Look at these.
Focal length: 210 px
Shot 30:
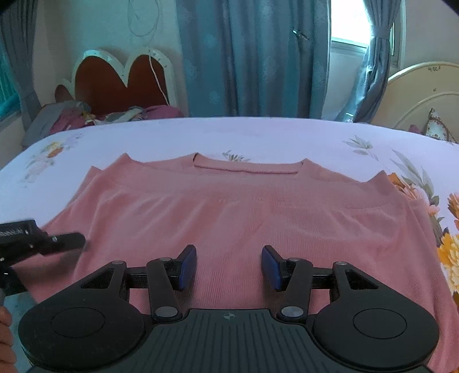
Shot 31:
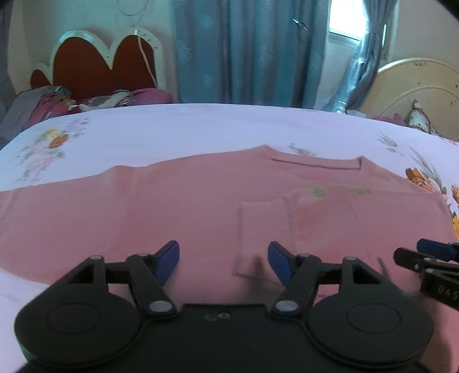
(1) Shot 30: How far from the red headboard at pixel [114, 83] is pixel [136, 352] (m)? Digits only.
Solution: 1.756
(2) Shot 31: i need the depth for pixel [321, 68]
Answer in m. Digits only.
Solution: 0.966
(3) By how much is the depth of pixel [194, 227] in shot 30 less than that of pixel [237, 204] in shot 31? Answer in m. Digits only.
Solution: 0.034
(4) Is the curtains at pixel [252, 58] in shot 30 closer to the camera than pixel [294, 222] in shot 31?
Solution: nope
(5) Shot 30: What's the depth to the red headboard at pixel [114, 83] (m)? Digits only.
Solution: 1.282
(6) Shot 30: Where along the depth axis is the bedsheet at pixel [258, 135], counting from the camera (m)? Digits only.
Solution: 0.385
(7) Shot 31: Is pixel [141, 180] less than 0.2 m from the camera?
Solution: nope
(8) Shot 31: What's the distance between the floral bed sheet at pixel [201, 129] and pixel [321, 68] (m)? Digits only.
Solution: 1.008
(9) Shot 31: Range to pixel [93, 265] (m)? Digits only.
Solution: 0.082
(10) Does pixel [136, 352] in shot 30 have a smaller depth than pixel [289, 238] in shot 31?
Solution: yep
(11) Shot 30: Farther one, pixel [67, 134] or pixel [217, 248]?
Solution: pixel [67, 134]
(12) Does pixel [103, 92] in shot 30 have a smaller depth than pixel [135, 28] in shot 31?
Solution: nope
